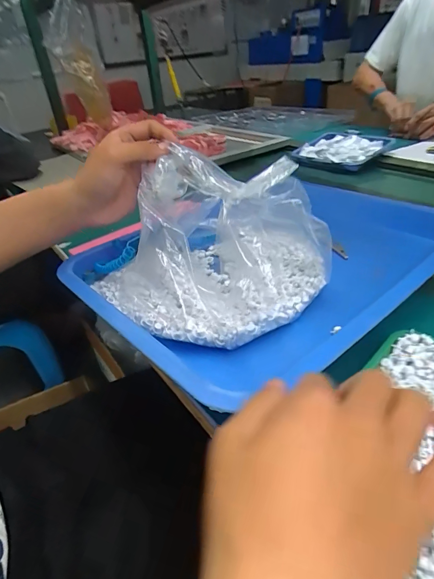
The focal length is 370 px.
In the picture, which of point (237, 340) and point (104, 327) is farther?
point (104, 327)

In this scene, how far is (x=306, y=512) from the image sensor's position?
14.4 cm

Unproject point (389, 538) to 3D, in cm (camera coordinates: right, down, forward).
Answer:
(6.8, 9.8, 14.5)

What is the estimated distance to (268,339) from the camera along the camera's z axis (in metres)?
0.350

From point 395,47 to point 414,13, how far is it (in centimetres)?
20.3

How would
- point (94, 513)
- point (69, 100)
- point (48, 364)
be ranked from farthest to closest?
point (69, 100)
point (48, 364)
point (94, 513)

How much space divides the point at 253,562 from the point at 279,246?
385 millimetres

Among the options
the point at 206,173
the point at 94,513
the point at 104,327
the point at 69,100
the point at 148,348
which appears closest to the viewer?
the point at 148,348

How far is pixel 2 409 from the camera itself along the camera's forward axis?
105.7cm

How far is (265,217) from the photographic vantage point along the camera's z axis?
406 millimetres

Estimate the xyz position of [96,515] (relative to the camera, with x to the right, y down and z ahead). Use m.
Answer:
(-0.146, 0.273, 0.444)

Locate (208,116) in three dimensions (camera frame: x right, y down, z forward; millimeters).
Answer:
(-41, -787, 1671)

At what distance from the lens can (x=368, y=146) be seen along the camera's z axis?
37.28 inches

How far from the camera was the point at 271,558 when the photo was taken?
0.453ft

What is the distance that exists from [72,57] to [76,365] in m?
0.937

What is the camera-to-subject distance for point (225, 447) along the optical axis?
7.26 inches

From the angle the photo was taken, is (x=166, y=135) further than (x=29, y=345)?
No

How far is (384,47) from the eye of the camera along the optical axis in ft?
3.812

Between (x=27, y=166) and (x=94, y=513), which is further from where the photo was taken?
(x=27, y=166)

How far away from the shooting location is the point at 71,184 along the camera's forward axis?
390 millimetres

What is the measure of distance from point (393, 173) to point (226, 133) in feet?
2.127

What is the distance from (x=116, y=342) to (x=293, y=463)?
0.883 meters
